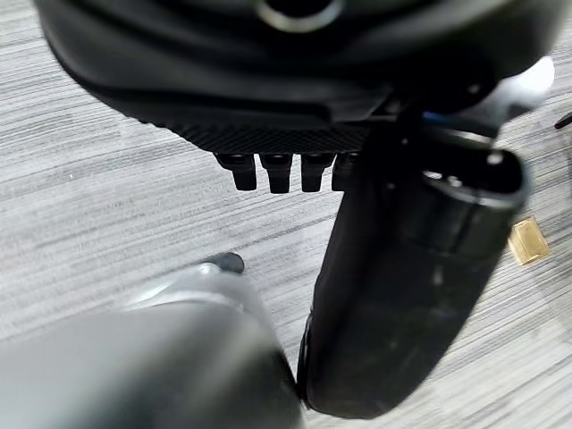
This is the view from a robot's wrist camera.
**Question:** Judging from the image, how far is the surface at (54,187) from the surface at (522,414) in cm? No need to be exact.
**Answer:** Roughly 115 cm.

**Question:** Judging from the image, how far is the surface at (249,125) from the surface at (31,323) in cm? No need to be exact.
**Answer:** Roughly 69 cm.

**Question:** Judging from the image, how far is the surface at (273,164) from the surface at (162,326) in cm? No need to be exact.
**Answer:** Roughly 9 cm.

**Question:** In terms of distance from the camera, does the surface at (327,373) exceed the surface at (162,326)?
**Answer:** No

